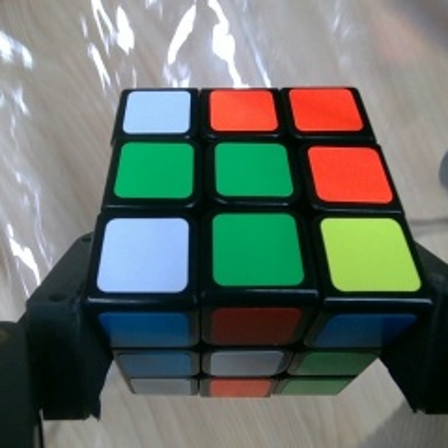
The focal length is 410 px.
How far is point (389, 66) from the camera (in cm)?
28.6
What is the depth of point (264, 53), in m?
0.271
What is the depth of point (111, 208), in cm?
7.9
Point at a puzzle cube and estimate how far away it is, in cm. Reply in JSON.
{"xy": [256, 282], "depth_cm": 6.9}
